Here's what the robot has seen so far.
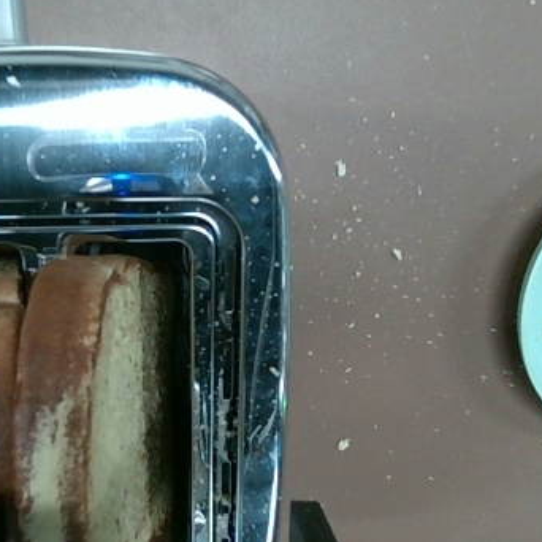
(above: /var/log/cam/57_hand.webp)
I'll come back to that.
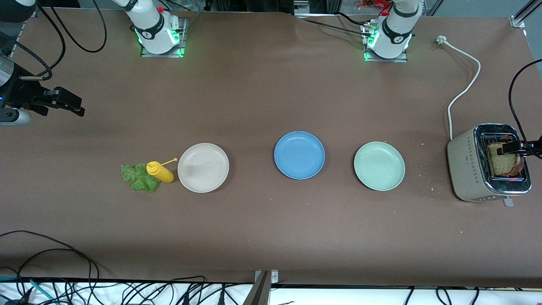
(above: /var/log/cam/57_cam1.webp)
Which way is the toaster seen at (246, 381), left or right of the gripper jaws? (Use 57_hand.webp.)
Right

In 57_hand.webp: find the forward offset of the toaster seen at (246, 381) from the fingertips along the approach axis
~0.040m

